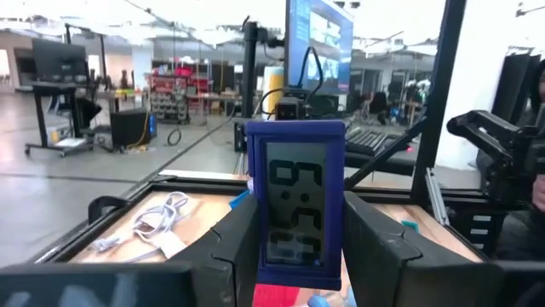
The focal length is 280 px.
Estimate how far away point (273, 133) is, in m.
0.09
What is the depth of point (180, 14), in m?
4.88
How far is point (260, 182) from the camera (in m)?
0.09
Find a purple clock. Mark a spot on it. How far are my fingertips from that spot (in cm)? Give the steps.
Where the fingertips would meet: at (300, 204), depth ≈ 11.0 cm
Purple clock: at (295, 200), depth ≈ 9.4 cm
Forward = object depth - fingertip depth = 9.4 - 11.0 = -1.6 cm
Right of the fingertips ≈ -0.3 cm
Down from the fingertips ≈ -0.4 cm
Straight-line distance = √(forward² + right² + down²) = √((-1.6)² + (-0.3)² + (-0.4)²) = 1.7 cm
